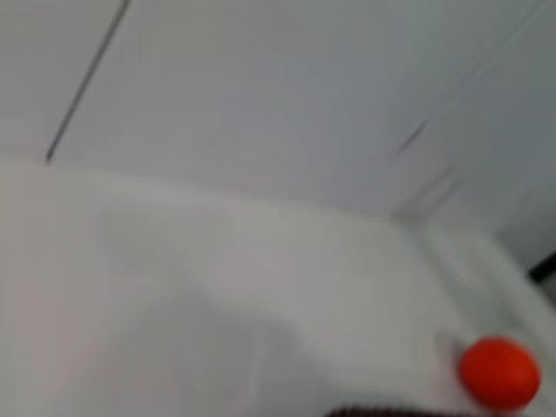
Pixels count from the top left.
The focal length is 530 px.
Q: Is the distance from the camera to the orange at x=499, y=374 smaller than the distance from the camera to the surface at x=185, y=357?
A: no
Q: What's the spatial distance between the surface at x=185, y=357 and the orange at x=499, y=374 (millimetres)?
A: 332 mm
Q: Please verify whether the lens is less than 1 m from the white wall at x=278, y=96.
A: yes
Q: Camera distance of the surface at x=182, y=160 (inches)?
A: 21 in
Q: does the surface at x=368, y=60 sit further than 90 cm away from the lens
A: no
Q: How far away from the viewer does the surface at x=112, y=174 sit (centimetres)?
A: 51 cm
